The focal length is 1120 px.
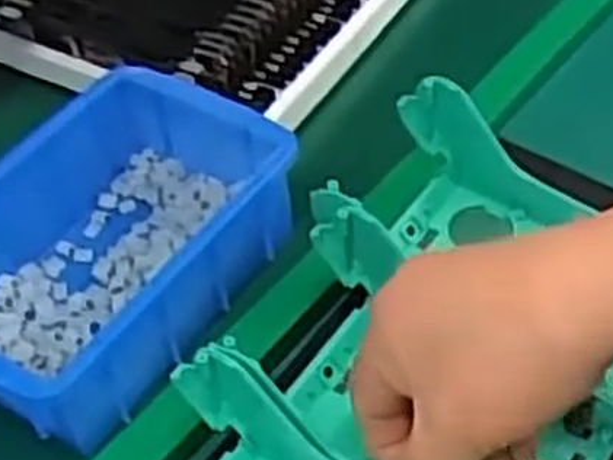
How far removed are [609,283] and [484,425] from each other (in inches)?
2.31

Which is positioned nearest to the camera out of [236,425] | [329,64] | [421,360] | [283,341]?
[421,360]

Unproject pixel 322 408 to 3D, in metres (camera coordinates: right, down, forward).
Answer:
(0.006, 0.067, 0.424)

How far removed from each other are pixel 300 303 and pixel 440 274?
0.377 feet

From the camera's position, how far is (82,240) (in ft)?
1.589

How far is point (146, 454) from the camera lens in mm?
413

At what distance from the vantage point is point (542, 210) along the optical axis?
474 millimetres

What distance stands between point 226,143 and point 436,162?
0.093 m

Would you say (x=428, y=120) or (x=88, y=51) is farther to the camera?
(x=88, y=51)

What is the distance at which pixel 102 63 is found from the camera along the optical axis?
53.7 centimetres

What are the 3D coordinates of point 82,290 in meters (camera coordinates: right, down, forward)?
(-0.090, 0.024, 0.463)

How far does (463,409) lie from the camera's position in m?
0.337

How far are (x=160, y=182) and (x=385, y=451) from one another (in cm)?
17.1

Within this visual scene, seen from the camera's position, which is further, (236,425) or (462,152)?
(462,152)

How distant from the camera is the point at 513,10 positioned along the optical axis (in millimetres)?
578

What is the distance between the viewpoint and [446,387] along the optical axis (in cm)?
33.7

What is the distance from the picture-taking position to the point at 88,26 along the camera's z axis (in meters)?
0.541

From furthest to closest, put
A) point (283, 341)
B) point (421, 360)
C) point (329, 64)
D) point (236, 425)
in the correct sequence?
point (329, 64), point (283, 341), point (236, 425), point (421, 360)

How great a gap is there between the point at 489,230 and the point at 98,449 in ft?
0.599

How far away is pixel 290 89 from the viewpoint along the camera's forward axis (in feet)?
1.706

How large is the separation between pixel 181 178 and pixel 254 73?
66 millimetres

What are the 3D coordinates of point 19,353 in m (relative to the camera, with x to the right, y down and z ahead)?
(-0.109, 0.047, 0.441)

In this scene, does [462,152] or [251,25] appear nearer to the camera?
[462,152]
